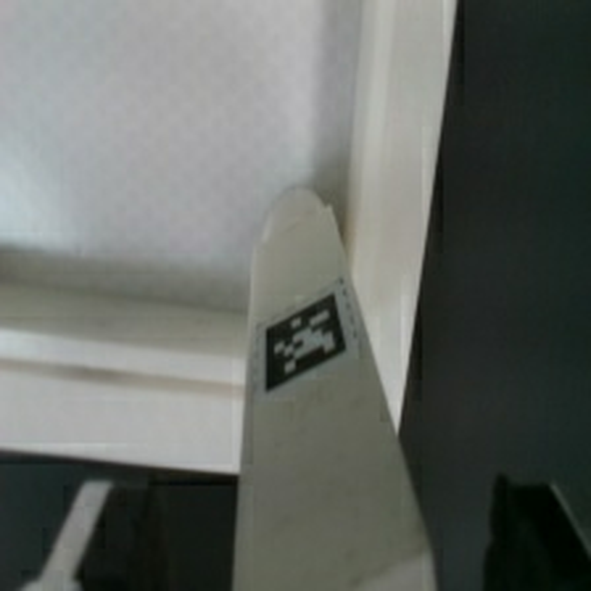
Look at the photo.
(1) How far apart are point <449, 339> and point <138, 69> in real space, point to point?
Solution: 154 mm
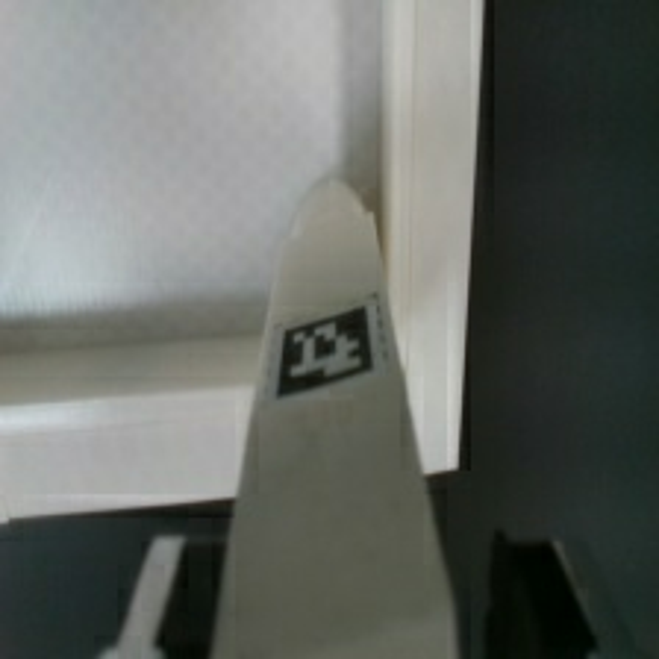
(2) How far apart are point <204, 404> and point <581, 257> in real space, point to point?
Solution: 156 mm
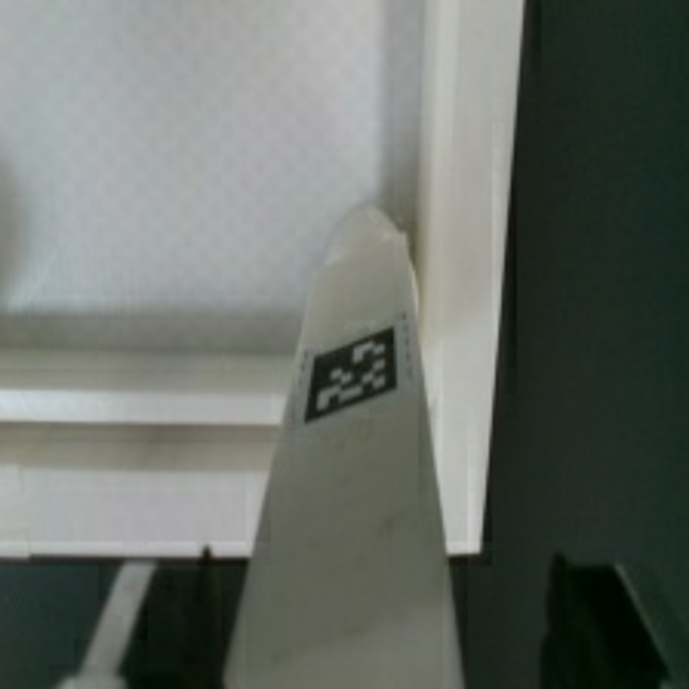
(3) How far apart are point <582, 330> and point <490, 296> in real space, point to point?
Solution: 58 mm
